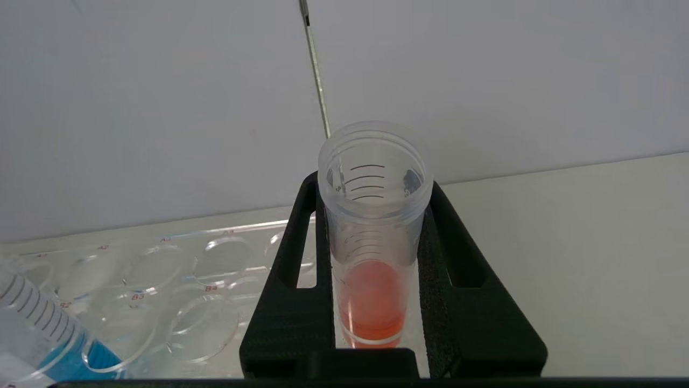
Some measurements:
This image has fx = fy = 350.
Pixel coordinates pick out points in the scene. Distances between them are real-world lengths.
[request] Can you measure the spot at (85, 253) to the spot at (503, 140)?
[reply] It comes to 382mm.
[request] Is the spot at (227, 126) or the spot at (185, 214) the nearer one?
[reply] Pretty sure it's the spot at (227, 126).
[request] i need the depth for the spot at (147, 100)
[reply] Approximately 252mm.
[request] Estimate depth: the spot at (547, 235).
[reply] 262mm, roughly.
